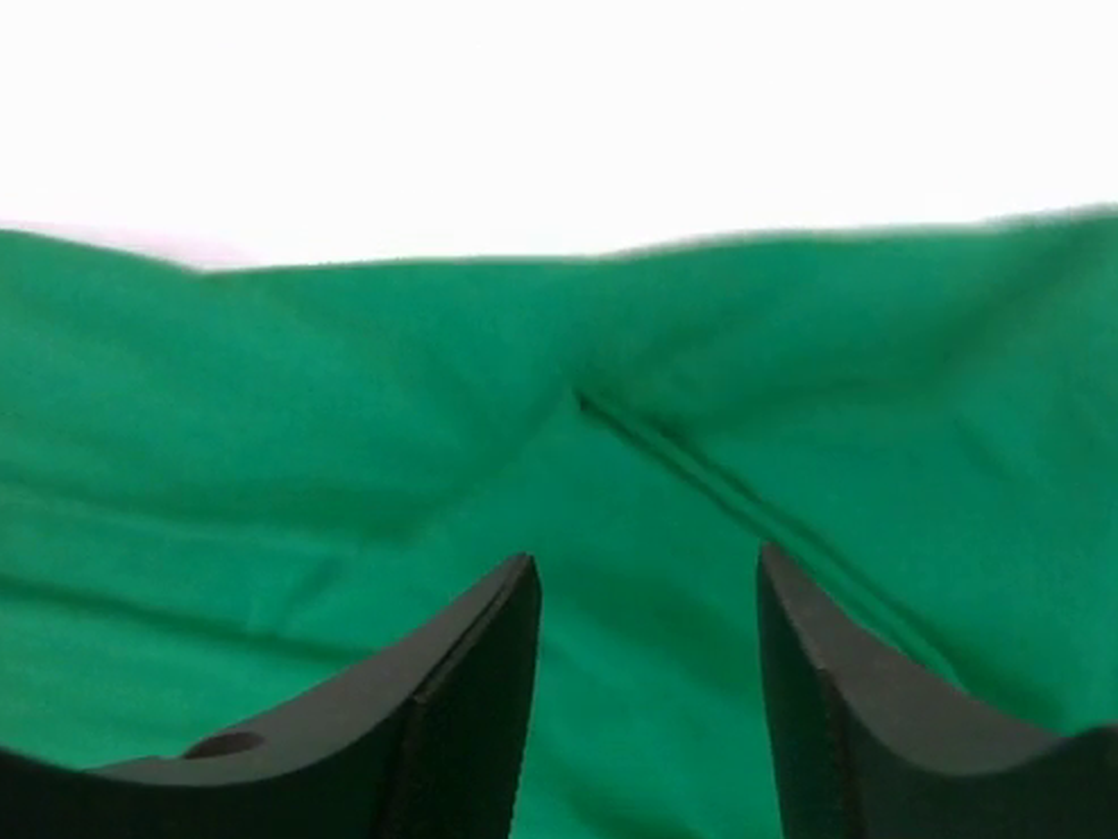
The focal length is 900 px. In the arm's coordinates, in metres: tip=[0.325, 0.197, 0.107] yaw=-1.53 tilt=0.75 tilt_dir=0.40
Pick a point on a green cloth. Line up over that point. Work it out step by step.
Green cloth: pixel (1037, 441)
Where the gripper would land: (760, 473)
Gap right in the image ~ 0.064 m
Gap up in the image ~ 0.009 m
Image right, in the arm's axes = (cos(yaw), sin(yaw)) = (cos(-1.53), sin(-1.53)) = (0.041, -0.999)
Image up, in the arm's axes = (-sin(yaw), cos(yaw)) = (0.999, 0.041)
Move = gap right * image right + gap up * image up = 0.064 * (0.041, -0.999) + 0.009 * (0.999, 0.041) = (0.012, -0.064) m
Goal = tip + move = (0.325, 0.197) + (0.012, -0.064) = (0.337, 0.133) m
Length of the move = sqrt(0.012**2 + (-0.064)**2) = 0.065 m
Lined up before the move (within 0.02 m)? 0.065 >= 0.02, so no
